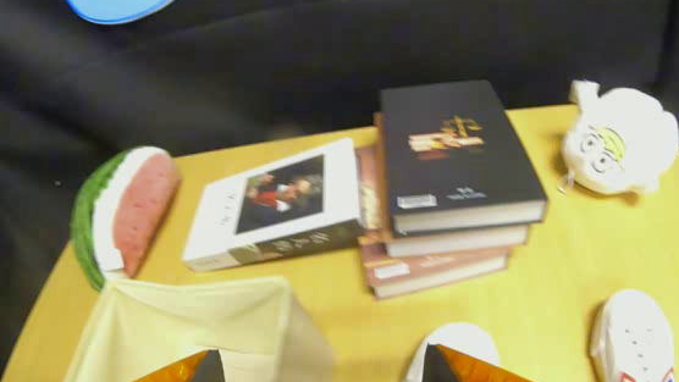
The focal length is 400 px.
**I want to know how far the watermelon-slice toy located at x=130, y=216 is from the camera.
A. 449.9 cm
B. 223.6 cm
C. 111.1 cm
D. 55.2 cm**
D. 55.2 cm

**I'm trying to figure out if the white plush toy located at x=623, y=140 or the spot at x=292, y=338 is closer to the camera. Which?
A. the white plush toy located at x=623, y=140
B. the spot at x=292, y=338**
B. the spot at x=292, y=338

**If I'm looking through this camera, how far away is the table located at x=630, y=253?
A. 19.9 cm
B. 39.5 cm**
B. 39.5 cm

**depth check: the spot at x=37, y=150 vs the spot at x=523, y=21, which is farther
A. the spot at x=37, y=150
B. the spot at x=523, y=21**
A. the spot at x=37, y=150

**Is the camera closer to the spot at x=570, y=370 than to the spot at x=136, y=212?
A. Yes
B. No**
A. Yes

